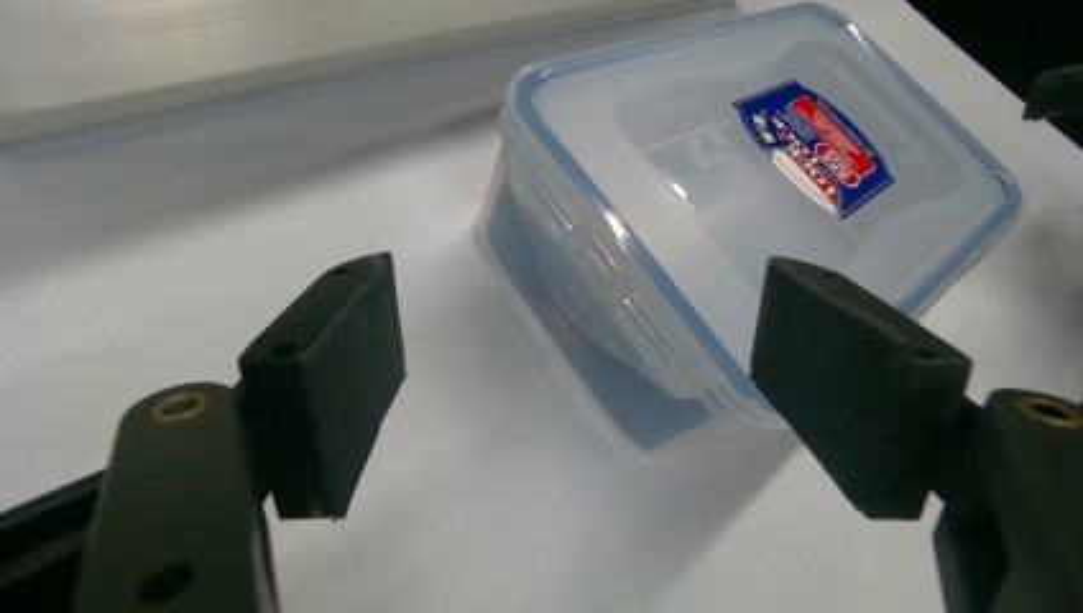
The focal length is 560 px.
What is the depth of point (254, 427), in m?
0.073
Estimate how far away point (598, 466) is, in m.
0.179
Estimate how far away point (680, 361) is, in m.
0.135
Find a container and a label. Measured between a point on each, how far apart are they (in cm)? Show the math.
Container: at (734, 144), depth ≈ 16.7 cm
Label: at (821, 154), depth ≈ 17.8 cm
Offset in the image plane ≈ 3.2 cm
Depth offset = 17.8 − 16.7 = 1.1 cm
Distance = √(offset in the image plane² + depth offset²) = √(3.2² + 1.1²) = 3.4 cm
